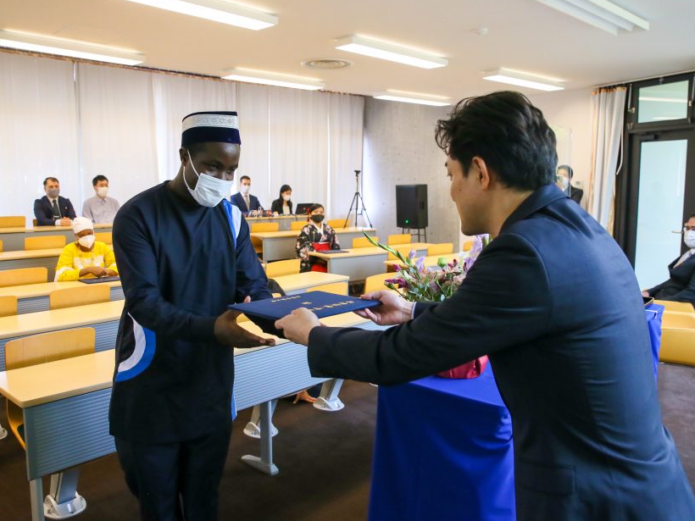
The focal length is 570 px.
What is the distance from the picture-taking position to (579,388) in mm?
1030

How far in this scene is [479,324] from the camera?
104cm

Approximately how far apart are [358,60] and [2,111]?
5498 millimetres

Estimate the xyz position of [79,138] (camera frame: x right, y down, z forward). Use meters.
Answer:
(-4.40, -2.00, 9.30)

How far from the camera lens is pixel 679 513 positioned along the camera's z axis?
1.11 metres

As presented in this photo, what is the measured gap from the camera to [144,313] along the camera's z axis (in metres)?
1.66

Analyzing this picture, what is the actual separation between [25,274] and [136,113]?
5604 mm

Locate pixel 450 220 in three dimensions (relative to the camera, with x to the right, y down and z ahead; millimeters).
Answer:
(2184, -846, 12074)

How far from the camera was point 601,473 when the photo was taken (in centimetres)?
105

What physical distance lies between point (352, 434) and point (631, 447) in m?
2.95

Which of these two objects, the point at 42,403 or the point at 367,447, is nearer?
the point at 42,403

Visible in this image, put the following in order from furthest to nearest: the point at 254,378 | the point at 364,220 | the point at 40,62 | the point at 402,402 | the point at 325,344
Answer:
the point at 364,220 > the point at 40,62 > the point at 254,378 > the point at 402,402 > the point at 325,344

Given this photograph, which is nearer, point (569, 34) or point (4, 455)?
point (4, 455)

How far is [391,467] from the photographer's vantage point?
87.0 inches

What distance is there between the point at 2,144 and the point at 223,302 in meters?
8.48

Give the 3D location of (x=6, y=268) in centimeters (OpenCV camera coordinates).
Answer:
(-361, 9, 603)

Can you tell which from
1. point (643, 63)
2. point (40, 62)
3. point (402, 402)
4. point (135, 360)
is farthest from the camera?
point (40, 62)

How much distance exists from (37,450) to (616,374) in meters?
2.28

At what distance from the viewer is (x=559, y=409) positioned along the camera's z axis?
1050 millimetres

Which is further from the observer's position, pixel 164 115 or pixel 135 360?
pixel 164 115

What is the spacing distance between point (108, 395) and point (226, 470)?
1049mm

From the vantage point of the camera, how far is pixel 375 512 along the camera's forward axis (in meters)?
2.21

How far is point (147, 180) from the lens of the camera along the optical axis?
10.1m
